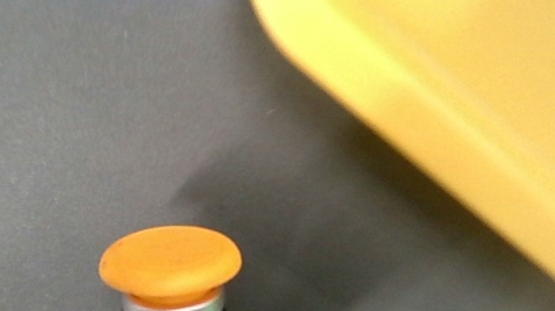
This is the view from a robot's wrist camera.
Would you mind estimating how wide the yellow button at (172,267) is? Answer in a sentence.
My estimate is 38mm.
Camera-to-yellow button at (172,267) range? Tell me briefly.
Maybe 137mm.
